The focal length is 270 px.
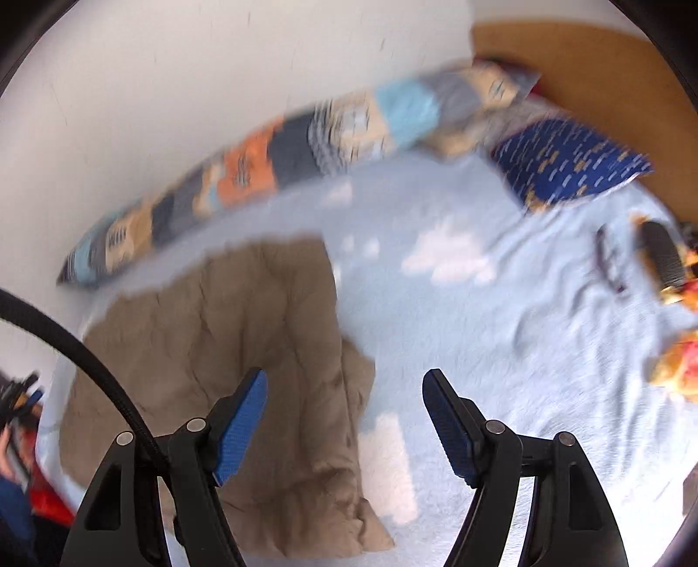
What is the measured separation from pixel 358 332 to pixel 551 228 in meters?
0.34

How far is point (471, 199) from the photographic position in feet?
1.37

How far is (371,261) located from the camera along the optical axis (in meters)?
0.39

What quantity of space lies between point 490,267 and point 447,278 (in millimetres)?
64

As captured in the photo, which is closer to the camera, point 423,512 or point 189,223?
point 423,512

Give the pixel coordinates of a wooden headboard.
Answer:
(589, 66)

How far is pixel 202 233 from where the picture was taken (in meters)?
0.69

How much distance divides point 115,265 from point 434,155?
3.526 feet

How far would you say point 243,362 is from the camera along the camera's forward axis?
20.8 cm

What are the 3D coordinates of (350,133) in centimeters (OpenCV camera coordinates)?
(1.4, -38.8, 53.7)

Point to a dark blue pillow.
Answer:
(567,162)

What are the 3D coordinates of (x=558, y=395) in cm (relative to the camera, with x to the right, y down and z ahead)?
(20.8, 9.2, 18.7)

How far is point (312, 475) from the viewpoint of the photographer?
14.4 cm

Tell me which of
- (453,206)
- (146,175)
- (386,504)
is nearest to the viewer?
(386,504)

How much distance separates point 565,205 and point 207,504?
54.4 cm

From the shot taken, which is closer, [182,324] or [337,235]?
[182,324]

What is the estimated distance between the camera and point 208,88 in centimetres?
71.1

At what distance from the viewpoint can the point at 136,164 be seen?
864 mm

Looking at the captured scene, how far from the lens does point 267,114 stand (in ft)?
2.79
